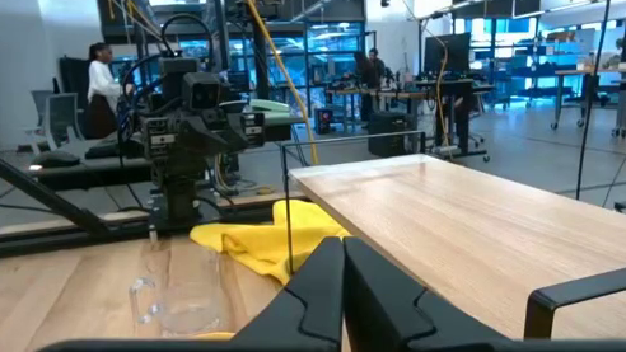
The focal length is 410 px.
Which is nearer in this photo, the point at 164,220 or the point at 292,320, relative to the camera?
the point at 292,320

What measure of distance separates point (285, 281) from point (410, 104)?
452.9 centimetres

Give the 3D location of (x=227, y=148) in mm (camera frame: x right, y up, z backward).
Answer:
(-121, 39, -579)

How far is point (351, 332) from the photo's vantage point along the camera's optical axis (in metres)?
0.092

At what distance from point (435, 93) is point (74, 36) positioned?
456.5 cm

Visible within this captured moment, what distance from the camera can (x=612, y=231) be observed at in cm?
28.5

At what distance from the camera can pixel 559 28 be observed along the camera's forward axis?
17.177 ft

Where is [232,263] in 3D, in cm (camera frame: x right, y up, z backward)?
(-11.9, -13.0, -60.6)

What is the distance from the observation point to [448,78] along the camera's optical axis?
4.494m

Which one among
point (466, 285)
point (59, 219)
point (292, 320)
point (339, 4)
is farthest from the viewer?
point (339, 4)

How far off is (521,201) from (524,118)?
568.1 centimetres

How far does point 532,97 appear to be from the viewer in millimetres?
5344

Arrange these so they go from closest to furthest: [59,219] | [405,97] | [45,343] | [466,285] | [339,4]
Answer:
[466,285]
[45,343]
[59,219]
[405,97]
[339,4]

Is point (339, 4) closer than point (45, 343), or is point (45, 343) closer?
point (45, 343)

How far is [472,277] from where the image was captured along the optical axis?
0.230 m

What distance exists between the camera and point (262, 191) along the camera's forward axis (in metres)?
0.950

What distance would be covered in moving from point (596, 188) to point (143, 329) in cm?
390.4

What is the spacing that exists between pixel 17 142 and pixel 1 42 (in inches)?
48.92

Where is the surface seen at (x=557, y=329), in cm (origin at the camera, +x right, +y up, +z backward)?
(10.9, -6.8, -18.2)

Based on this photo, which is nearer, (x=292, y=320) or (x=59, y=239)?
(x=292, y=320)

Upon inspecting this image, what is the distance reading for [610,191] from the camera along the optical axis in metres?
3.392

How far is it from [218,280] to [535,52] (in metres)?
5.857

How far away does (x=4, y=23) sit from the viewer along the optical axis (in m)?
5.018
